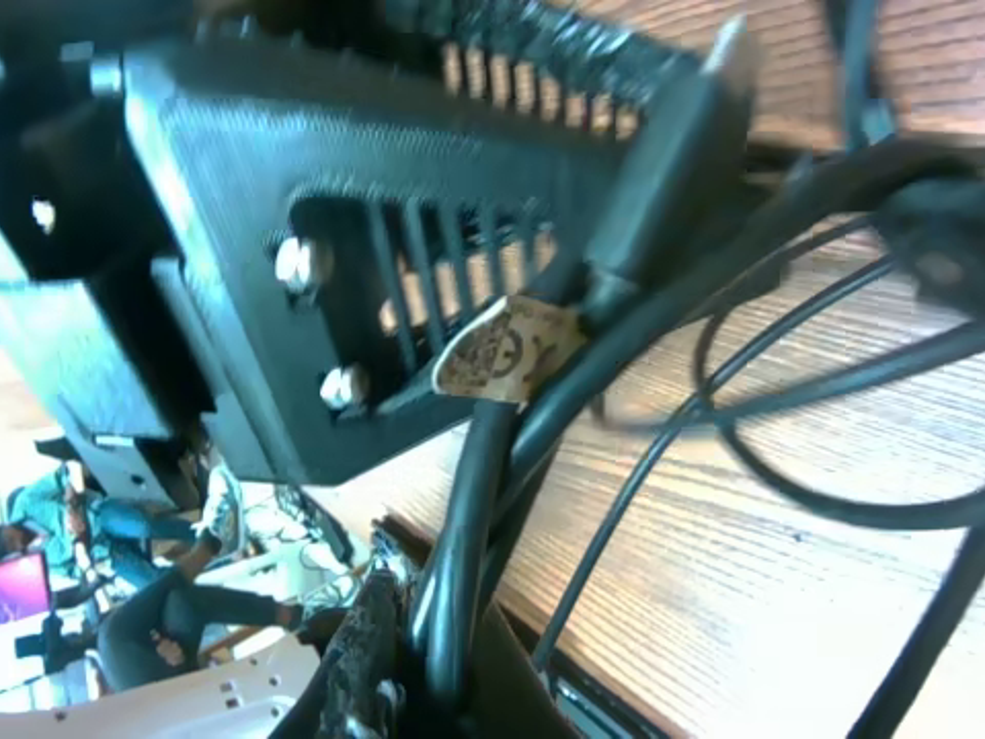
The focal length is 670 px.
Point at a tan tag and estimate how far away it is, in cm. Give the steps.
Pixel: (501, 352)
Edge pixels: (465, 397), (557, 305)
Apparent size = sqrt((557 - 465)**2 + (397 - 305)**2) = 130 px
True size ~ 1.6 cm
Depth = focal length * true size / apparent size = 670 * 1.6 / 130 = 8.2 cm
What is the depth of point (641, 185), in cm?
7.9
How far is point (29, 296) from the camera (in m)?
0.080
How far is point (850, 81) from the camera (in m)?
0.286
